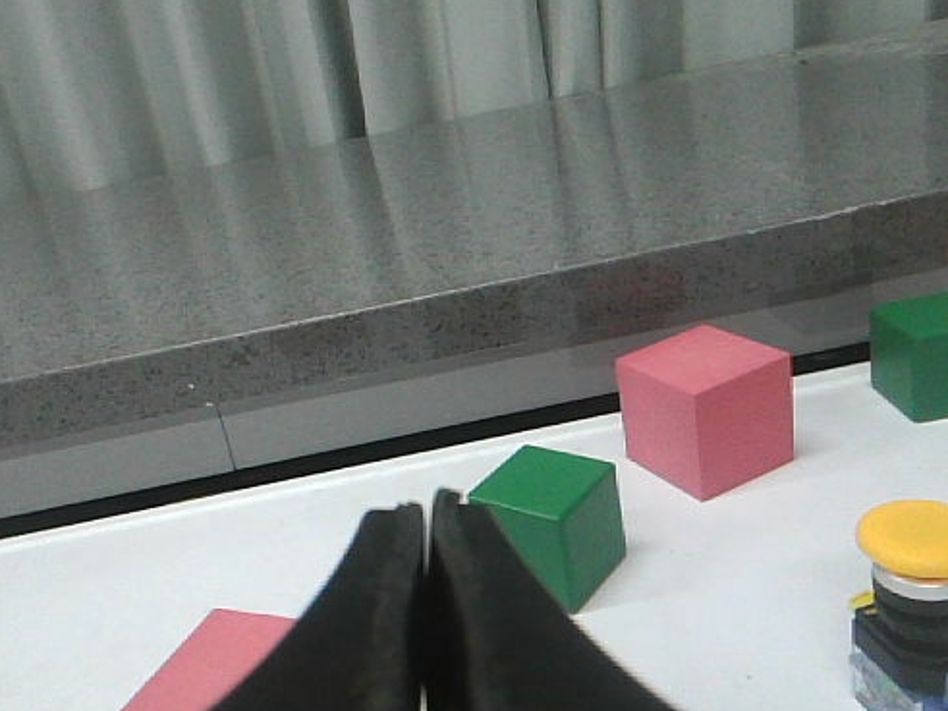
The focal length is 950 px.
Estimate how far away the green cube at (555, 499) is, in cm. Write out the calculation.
Real size ≈ 6.5 cm
Edge pixels: (515, 454), (615, 567)
Apparent size = √((615 - 515)² + (567 - 454)²) = 151 px
Distance = focal length × real size / apparent size = 950 × 6.5 / 151 = 40.9 cm
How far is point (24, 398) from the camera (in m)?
0.52
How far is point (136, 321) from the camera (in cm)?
57.0
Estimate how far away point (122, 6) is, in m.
1.03
